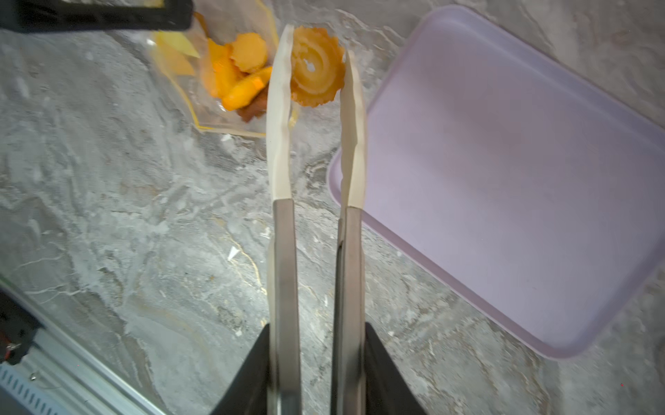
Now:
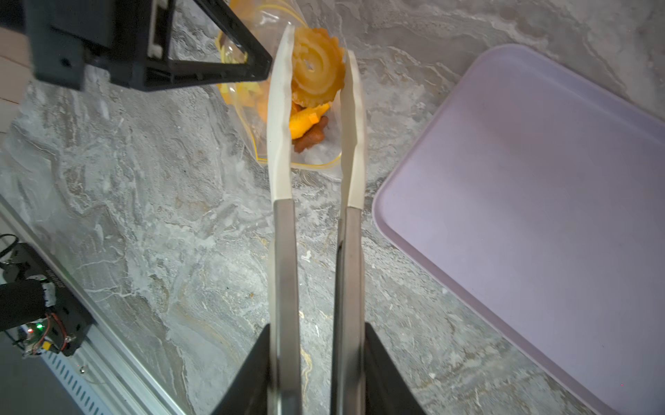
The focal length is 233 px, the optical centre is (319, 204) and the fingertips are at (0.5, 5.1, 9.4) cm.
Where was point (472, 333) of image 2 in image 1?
[425, 290]
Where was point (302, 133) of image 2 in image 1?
[248, 100]
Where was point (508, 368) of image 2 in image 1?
[457, 317]
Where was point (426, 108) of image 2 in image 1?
[375, 74]
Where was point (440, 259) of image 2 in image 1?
[396, 226]
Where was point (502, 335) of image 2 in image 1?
[452, 290]
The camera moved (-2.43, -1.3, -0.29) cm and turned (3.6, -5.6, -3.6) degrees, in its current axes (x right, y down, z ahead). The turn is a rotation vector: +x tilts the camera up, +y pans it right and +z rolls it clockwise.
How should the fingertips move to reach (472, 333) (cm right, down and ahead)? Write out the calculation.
Match in image 1: (425, 290)
Lens distortion: small, but non-square pixels can throw off triangulation
Depth by eye: about 24.4 cm
Right of the camera: about 16.2 cm
Down from the camera: about 12.6 cm
From the fingertips = (right, down, depth) - fingertips = (16.2, 12.6, 24.4) - (0.5, 5.1, 9.4) = (15.7, 7.5, 15.0) cm
Between the fingers? no
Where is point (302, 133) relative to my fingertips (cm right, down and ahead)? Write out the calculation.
Match in image 1: (248, 100)
Lens distortion: small
With the camera's turn undone = (248, 100) rotated by (-3.6, 5.6, 3.6) degrees = (280, 116)
Shift in x = 280 - 302 = -22 px
Pixels from centre = 280 - 319 = -39 px
Depth = (focal length * move right - pixels from centre * move ahead) / shift = (233 * (-2.43) - (-39) * (-0.29)) / (-22) = (-566.19 - 11.31) / (-22) = -577.5 / (-22) = 26.2 cm
Right of the camera: about -1.8 cm
Down from the camera: about -7.5 cm
From the fingertips = (right, down, depth) - fingertips = (-1.8, -7.5, 26.2) - (0.5, 5.1, 9.4) = (-2.3, -12.6, 16.8) cm
Between the fingers? no
